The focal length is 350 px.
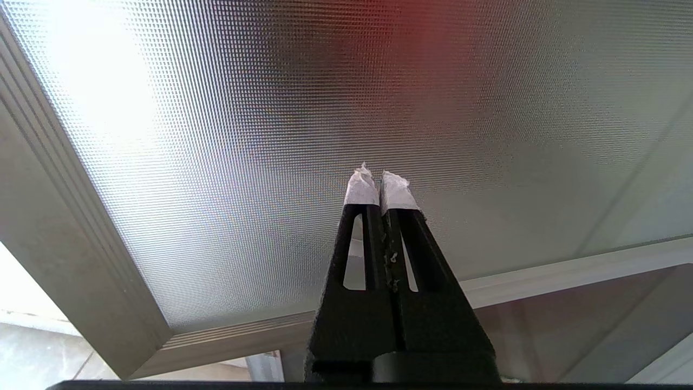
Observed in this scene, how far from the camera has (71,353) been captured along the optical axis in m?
1.105

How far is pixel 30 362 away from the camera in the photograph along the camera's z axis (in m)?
1.083

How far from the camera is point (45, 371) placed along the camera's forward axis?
42.01 inches

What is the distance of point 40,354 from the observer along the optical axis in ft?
3.606
